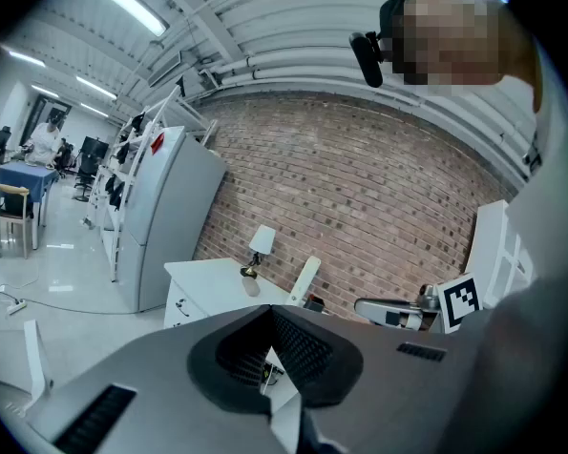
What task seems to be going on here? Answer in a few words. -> Someone apparently testing or operating a gripper
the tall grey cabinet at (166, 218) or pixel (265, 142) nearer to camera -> tall grey cabinet at (166, 218)
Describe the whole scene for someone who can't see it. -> This is a wide, fisheye view of an indoor workspace with strip lights, a white ceiling with exposed pipes and a brick wall. A dark gripper fills the bottom of the view, with a white cabinet holding a lamp beyond it and a tall grey cabinet to the left. Someone with a blurred face is close by at the upper right, and desks and chairs can be seen in the far left background.
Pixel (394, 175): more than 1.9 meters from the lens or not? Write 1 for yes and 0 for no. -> 0
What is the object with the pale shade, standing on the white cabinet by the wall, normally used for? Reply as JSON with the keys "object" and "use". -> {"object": "table lamp", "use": "giving light"}
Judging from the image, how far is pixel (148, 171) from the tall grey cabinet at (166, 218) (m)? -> 0.384
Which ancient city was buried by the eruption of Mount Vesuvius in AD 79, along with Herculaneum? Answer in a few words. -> Pompeii
